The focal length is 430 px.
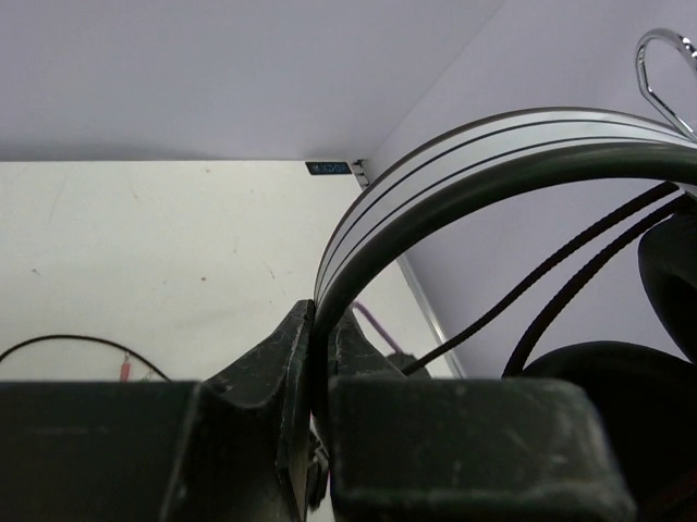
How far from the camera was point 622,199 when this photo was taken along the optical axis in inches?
23.81

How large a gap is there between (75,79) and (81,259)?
224mm

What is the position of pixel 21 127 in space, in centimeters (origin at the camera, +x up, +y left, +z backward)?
(17.8, 41.2, -54.6)

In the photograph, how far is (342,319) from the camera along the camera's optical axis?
12.2 cm

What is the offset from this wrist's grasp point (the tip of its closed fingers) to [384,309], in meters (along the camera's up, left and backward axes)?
(-0.065, -0.087, -0.636)

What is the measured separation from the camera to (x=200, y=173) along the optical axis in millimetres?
720

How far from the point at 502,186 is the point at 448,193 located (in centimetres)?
1.2

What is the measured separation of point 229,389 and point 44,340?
1.773ft

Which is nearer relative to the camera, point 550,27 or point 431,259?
point 550,27

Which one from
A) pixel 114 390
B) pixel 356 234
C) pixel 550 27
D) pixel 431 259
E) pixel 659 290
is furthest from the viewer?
pixel 431 259

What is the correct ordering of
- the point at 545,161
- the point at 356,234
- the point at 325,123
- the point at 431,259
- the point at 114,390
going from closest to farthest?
the point at 114,390 < the point at 545,161 < the point at 356,234 < the point at 325,123 < the point at 431,259

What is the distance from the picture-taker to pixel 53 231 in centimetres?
55.9

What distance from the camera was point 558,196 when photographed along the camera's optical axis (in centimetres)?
67.2

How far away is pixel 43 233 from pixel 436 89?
2.273ft

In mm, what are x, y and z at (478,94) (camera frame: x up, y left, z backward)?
(301, -243, -748)

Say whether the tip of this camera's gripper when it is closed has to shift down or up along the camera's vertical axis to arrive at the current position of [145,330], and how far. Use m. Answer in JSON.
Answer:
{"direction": "down", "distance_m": 0.069}

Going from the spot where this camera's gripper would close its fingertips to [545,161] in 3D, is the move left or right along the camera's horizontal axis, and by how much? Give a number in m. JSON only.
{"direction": "right", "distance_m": 0.049}

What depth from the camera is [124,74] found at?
21.16 inches

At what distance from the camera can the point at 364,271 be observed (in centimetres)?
10.5

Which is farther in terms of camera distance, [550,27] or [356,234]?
[550,27]

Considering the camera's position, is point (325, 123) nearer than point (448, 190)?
No

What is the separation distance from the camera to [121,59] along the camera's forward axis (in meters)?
0.517

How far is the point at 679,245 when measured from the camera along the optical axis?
0.440 ft

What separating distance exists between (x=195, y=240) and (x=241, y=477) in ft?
2.104

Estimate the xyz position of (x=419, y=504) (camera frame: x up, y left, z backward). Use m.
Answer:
(-0.016, -0.005, -0.029)

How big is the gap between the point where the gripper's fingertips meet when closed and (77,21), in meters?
0.502
